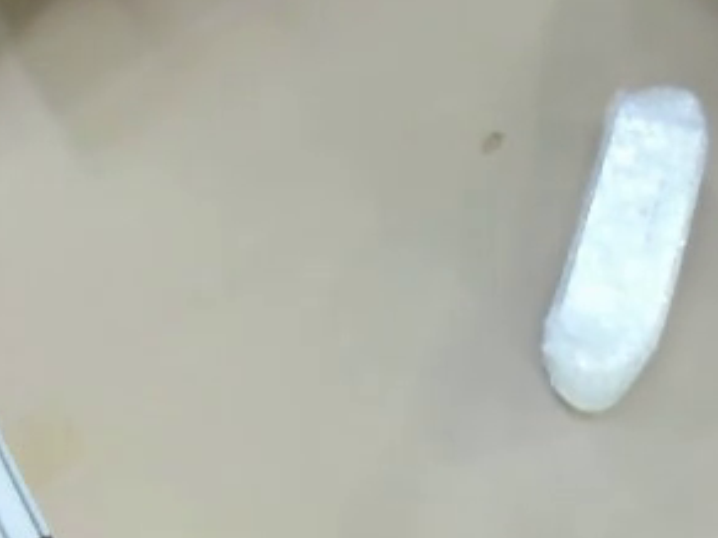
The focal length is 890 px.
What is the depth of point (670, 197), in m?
0.444
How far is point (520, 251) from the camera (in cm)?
52.2
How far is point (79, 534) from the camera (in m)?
0.480
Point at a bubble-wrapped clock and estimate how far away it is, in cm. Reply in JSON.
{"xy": [625, 246], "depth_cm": 43.6}
